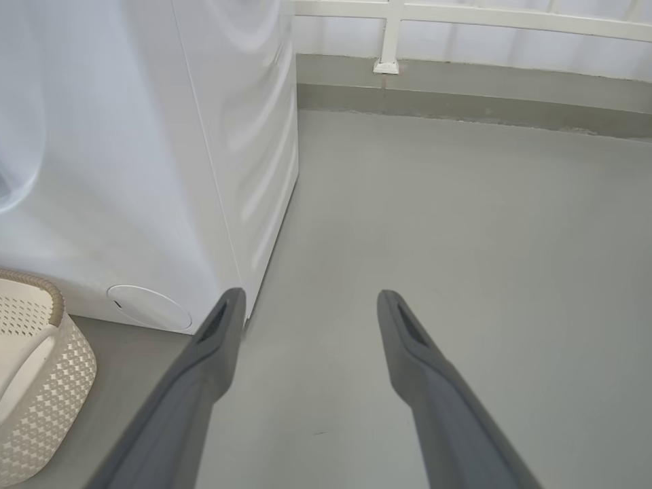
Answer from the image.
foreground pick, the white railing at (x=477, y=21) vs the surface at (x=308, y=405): The surface at (x=308, y=405).
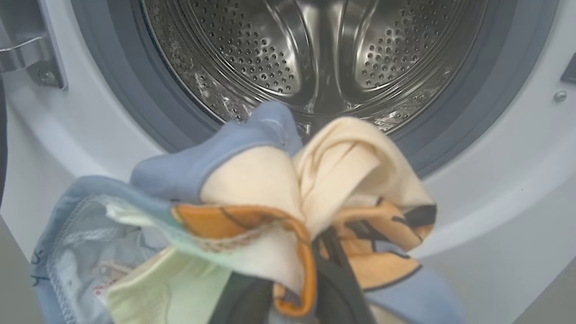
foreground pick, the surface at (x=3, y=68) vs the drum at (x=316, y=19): The surface at (x=3, y=68).
